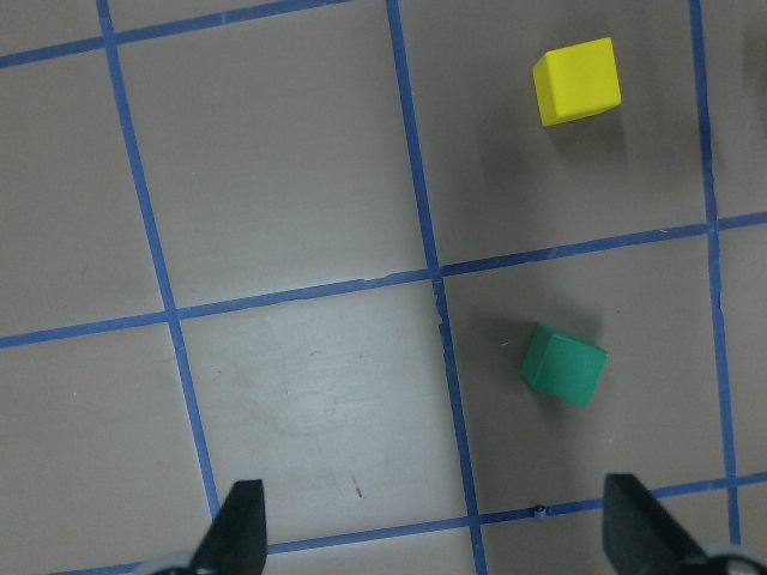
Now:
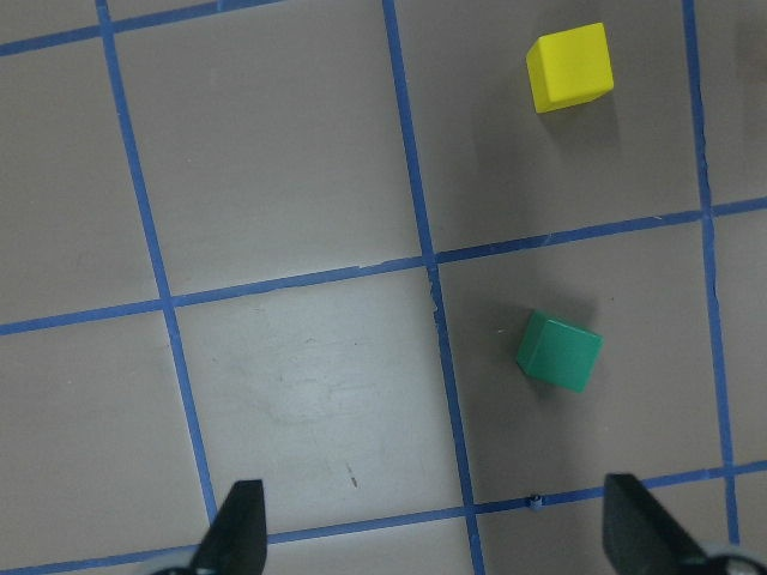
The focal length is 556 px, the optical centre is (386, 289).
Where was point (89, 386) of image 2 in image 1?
[94, 397]
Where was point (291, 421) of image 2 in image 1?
[296, 432]
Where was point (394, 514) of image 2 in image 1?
[399, 524]
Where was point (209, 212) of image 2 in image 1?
[213, 225]
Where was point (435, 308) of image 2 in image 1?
[440, 321]
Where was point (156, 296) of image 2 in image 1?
[161, 308]
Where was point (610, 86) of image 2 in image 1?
[617, 101]
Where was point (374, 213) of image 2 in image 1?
[379, 226]
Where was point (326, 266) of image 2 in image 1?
[331, 279]
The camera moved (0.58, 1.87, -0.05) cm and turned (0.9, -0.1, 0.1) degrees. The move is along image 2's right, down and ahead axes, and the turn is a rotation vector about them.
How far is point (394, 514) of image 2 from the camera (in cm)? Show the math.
Match in image 1: (399, 524)
Lens distortion: small
Corrected for the turn = (399, 524) rotated by (-0.9, 0.1, -0.1) degrees = (400, 534)
Disparity in y = 534 − 514 = 20 px
Pixels from centre = 534 − 289 = 245 px
Depth = (focal length × move down − pixels from centre × move ahead) ÷ disparity = (556 × 1.87 − 245 × (-0.05)) ÷ 20 = (1039.72 − (-12.25)) ÷ 20 = 1051.97 ÷ 20 = 52.6 cm
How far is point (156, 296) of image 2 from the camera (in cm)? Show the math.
Match in image 1: (161, 308)
Lens distortion: small
Corrected for the turn = (161, 308) rotated by (-0.9, 0.1, -0.1) degrees = (162, 317)
Disparity in y = 317 − 296 = 21 px
Pixels from centre = 317 − 289 = 28 px
Depth = (focal length × move down − pixels from centre × move ahead) ÷ disparity = (556 × 1.87 − 28 × (-0.05)) ÷ 21 = (1039.72 − (-1.4)) ÷ 21 = 1041.12 ÷ 21 = 49.6 cm
